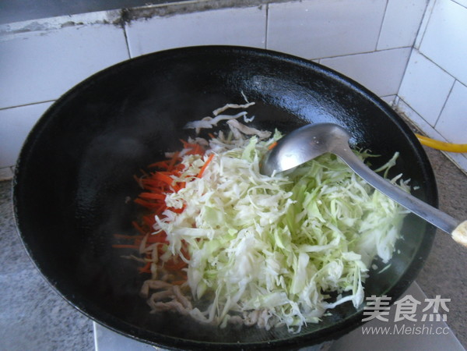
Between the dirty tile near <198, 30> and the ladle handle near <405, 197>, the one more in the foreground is the ladle handle.
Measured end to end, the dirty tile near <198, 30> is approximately 137 mm.
